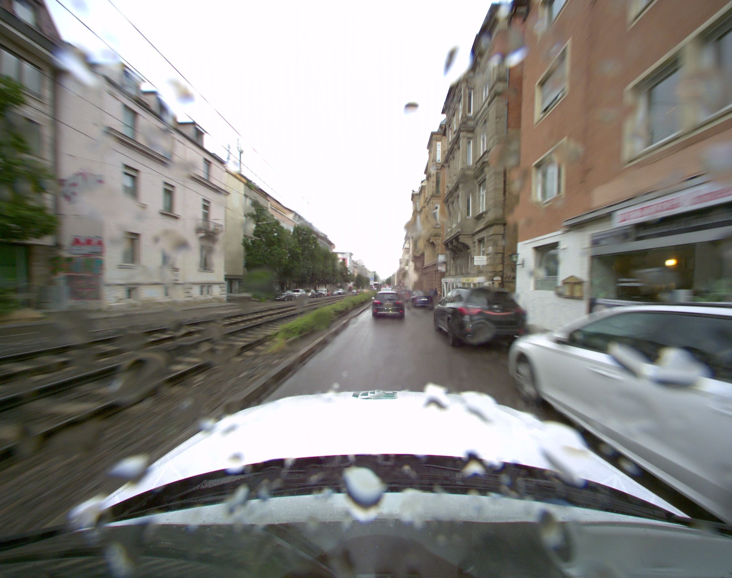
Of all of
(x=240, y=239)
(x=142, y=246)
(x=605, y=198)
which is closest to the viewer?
(x=605, y=198)

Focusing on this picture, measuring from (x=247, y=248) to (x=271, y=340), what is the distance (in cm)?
3000

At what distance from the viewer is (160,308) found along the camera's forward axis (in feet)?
61.6

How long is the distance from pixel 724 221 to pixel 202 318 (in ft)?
53.6

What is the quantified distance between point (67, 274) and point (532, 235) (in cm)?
2579

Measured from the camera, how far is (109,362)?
5.21 meters

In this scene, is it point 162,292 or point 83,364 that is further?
point 162,292

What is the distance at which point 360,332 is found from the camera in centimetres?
934

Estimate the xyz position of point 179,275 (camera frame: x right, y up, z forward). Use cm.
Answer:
(-1581, 101, 2264)

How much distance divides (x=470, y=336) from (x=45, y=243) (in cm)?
2487

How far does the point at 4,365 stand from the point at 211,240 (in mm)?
23875

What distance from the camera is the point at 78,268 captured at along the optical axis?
55.0 feet

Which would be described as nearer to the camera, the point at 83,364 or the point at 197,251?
the point at 83,364

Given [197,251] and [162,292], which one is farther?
[197,251]

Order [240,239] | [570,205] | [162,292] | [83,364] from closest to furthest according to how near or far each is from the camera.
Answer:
[83,364] < [570,205] < [162,292] < [240,239]

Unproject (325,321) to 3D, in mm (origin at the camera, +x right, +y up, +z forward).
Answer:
(-1596, -1163, 9601)

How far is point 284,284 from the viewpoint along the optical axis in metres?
55.8

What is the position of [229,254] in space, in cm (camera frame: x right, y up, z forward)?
(-1827, 425, 3535)

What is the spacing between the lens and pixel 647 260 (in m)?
9.47

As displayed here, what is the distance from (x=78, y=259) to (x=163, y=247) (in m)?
5.25

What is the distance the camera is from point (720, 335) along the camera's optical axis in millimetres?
1896

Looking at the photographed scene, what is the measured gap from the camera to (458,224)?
64.2ft

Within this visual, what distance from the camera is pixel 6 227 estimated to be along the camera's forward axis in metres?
11.2
